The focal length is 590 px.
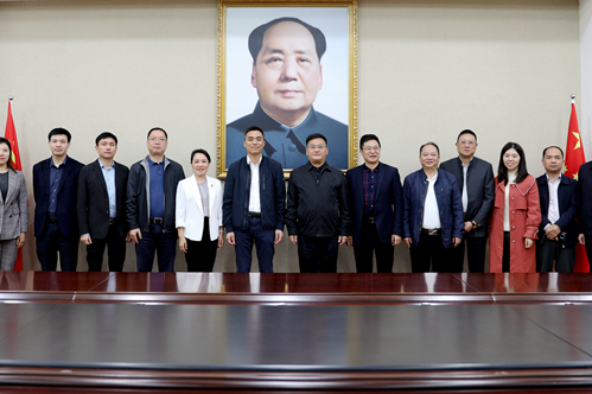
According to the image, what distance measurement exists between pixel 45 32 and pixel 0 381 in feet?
14.8

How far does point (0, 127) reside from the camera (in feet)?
16.3

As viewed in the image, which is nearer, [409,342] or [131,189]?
[409,342]

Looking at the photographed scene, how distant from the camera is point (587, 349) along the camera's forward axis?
1212 millimetres

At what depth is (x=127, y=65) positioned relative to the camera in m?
4.90

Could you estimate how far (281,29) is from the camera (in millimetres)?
4833

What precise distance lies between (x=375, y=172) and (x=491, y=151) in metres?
1.23

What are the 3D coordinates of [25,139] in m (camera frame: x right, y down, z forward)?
(-2.33, -0.50, 4.95)

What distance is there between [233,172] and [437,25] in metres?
2.20

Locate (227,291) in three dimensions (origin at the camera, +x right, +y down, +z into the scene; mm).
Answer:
(-224, 304, 1915)

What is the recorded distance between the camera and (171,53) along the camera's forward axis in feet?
16.1

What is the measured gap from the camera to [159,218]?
435 centimetres

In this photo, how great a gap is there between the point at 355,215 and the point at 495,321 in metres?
2.91

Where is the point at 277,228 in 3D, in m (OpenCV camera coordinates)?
(-0.14, 0.22, 4.28)

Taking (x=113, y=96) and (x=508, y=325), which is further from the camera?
(x=113, y=96)

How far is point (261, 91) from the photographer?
486cm

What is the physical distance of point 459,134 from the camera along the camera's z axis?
463 cm

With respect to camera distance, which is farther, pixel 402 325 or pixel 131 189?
pixel 131 189

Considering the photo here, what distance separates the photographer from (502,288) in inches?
78.8

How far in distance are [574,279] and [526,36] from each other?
10.9 feet

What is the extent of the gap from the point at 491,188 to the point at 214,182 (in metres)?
2.04
